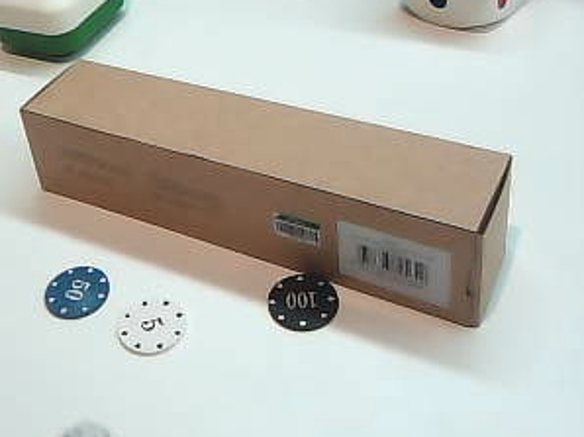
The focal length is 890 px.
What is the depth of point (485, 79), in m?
0.63
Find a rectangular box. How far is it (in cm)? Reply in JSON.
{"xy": [265, 183], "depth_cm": 48.5}
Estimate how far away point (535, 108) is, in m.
0.59
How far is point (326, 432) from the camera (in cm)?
42.7
